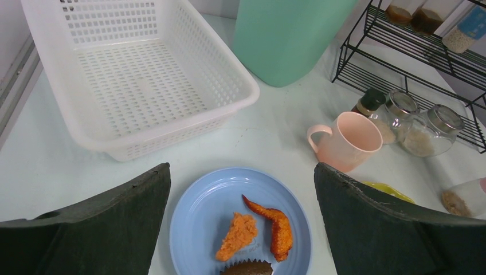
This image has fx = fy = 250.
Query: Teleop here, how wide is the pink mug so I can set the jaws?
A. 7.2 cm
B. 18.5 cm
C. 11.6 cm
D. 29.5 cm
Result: C
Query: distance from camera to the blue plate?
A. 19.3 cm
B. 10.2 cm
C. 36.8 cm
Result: C
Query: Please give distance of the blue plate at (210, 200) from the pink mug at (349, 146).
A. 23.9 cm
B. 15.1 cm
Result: A
